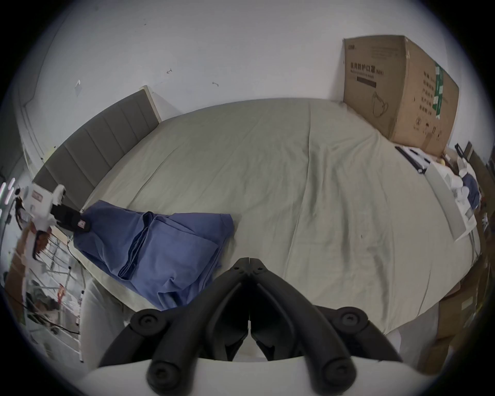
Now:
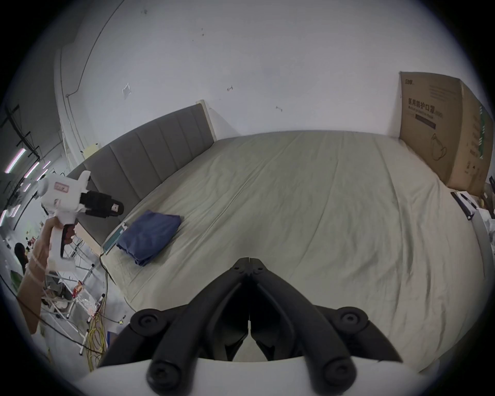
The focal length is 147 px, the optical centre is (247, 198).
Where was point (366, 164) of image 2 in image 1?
[288, 121]
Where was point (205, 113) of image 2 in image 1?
[148, 98]
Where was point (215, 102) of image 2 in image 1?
[157, 86]
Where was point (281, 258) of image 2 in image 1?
[179, 206]
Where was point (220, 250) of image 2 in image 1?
[141, 209]
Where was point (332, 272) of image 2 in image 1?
[217, 213]
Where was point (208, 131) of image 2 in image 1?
[153, 114]
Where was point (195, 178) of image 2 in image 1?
[135, 158]
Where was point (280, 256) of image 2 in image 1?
[179, 205]
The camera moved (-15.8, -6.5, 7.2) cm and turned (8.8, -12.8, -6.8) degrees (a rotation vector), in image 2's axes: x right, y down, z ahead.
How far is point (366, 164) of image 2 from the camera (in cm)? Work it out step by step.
Match in image 1: (288, 121)
Lens distortion: too large to triangulate
Estimated depth ≈ 44.1 cm
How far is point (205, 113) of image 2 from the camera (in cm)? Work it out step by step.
Match in image 1: (148, 98)
Lens distortion: too large to triangulate
Estimated depth ≈ 103.5 cm
